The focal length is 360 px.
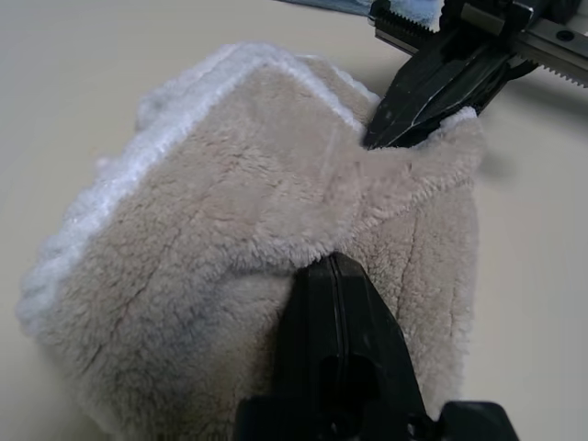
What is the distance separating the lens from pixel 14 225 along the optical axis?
0.155m

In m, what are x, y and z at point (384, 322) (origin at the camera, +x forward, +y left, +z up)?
(0.120, -0.030, -0.032)

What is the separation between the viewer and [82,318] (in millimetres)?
140

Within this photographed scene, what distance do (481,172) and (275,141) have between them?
12.2cm

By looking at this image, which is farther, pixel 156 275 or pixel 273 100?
pixel 273 100

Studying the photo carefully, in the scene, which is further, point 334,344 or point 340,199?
point 340,199

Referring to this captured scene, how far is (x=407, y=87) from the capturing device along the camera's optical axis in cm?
17.6

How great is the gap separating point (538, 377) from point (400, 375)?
0.249 ft

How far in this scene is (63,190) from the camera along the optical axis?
0.170 metres

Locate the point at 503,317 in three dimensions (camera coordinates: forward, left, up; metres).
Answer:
(0.152, -0.089, -0.039)

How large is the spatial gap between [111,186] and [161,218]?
3.3cm

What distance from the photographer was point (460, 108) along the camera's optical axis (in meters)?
0.176

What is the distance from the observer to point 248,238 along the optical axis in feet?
0.520

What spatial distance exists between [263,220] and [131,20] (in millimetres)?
233

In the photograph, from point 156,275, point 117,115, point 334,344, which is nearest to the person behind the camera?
point 334,344

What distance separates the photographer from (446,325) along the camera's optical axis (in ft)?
0.496

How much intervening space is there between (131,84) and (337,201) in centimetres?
15.5

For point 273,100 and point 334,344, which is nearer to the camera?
point 334,344

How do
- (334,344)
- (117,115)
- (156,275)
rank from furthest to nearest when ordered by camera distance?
(117,115)
(156,275)
(334,344)

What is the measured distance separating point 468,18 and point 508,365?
160 mm

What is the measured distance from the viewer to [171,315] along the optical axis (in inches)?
5.67

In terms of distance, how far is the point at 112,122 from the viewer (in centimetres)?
20.5

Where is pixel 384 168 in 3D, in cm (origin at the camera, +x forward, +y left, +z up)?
(20.2, -5.1, 3.1)
